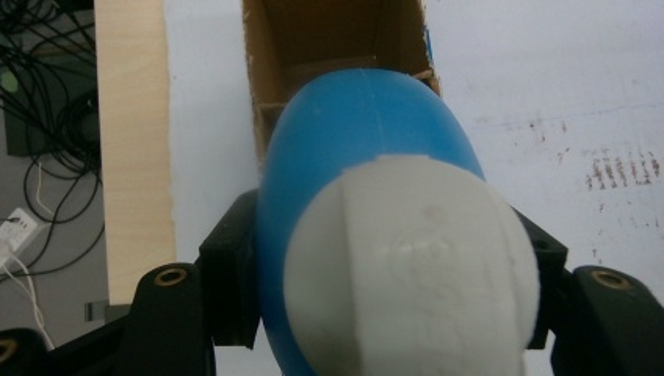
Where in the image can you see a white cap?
(411,267)

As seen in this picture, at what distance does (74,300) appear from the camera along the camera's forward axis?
2.957ft

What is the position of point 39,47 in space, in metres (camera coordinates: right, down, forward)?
(-0.798, -0.385, 0.924)

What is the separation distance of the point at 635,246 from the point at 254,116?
0.376 m

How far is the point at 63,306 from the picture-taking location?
0.902 m

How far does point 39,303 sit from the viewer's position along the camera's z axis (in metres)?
0.905

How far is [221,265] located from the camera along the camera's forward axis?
0.072 metres

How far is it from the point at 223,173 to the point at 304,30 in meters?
0.155

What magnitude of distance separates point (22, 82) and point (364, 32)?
1060mm

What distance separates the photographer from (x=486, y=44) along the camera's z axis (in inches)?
13.58

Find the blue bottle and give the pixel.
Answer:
(368,141)

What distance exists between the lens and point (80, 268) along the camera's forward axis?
906 millimetres

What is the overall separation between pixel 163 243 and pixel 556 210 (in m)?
0.394

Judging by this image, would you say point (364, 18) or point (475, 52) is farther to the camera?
point (475, 52)

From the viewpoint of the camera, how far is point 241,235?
7.6 centimetres

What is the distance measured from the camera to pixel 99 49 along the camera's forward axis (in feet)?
1.200

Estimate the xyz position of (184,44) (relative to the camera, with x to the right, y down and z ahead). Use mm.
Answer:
(-154, -150, 354)

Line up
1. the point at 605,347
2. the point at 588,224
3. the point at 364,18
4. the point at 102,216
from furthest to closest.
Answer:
the point at 102,216 > the point at 588,224 > the point at 364,18 > the point at 605,347

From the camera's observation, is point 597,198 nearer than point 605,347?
No
